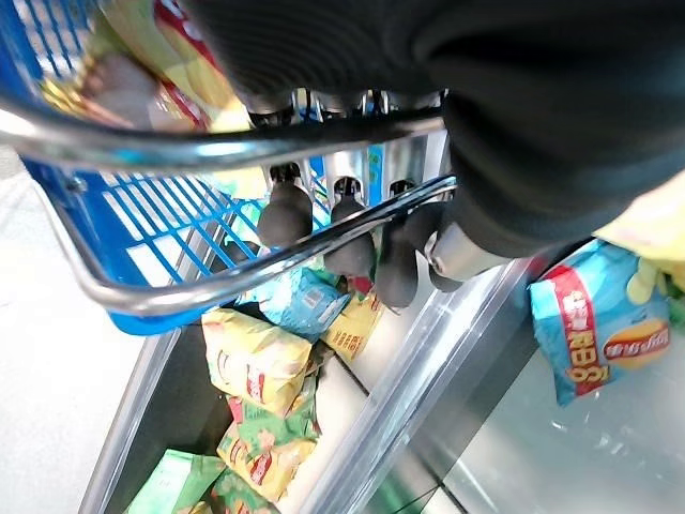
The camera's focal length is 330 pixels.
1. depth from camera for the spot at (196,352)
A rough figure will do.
I'd estimate 59 centimetres.
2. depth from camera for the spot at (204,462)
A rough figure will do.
I'd estimate 69 centimetres.
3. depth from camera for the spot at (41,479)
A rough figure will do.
I'd estimate 68 centimetres.
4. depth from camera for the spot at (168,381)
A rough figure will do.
I'd estimate 57 centimetres.
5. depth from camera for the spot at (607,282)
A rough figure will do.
I'd estimate 32 centimetres.
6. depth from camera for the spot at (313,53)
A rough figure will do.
I'd estimate 7 centimetres.
